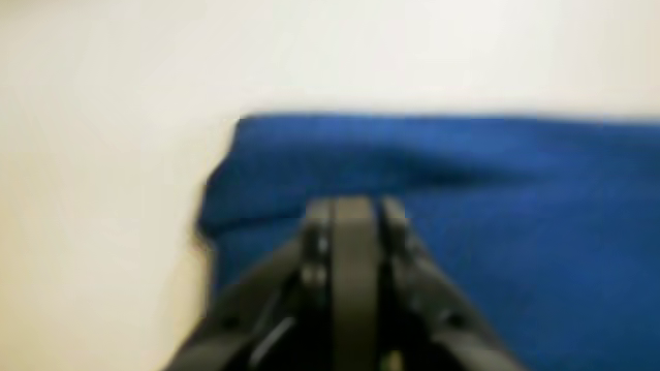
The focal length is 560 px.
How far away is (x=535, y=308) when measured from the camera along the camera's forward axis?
0.15 meters

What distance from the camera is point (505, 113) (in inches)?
6.87

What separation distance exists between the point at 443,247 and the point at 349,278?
0.06 meters

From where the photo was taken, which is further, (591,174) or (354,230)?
(591,174)

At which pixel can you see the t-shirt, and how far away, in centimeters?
(606, 300), 14.7 centimeters

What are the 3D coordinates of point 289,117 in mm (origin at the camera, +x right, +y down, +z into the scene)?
(-11, -19, 164)

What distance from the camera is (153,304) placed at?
0.15 m

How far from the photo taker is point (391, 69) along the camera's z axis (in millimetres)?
181

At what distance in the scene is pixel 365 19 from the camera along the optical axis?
7.40 inches

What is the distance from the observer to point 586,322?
5.68 inches

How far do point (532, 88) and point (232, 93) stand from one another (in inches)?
3.66

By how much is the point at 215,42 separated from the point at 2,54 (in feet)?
0.21

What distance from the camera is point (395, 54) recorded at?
18.3 cm

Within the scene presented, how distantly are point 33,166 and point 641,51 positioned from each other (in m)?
0.19

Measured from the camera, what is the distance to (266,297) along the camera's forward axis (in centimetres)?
8.9

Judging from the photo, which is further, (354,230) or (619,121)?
(619,121)

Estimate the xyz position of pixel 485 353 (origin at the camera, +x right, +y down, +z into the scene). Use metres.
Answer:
(0.021, 0.023, 0.073)
